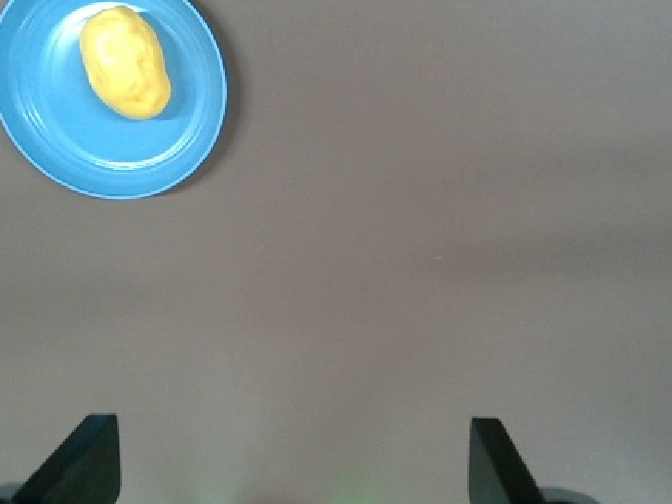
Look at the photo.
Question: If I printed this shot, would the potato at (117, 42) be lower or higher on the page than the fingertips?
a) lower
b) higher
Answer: b

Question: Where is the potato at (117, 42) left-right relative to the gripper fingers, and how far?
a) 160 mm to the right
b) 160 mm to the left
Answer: b

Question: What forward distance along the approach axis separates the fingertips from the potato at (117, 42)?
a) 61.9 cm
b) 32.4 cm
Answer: b

